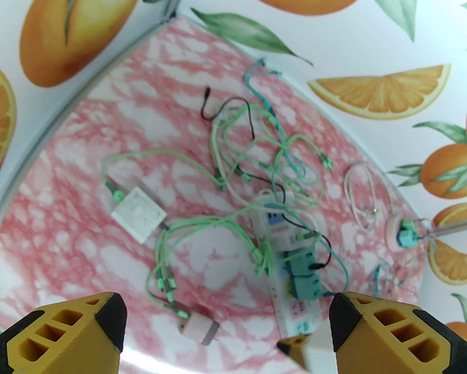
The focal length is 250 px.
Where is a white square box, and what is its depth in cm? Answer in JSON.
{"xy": [138, 214], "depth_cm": 30.1}
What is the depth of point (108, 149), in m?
0.334
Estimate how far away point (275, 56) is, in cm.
50.7
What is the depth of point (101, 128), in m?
0.335
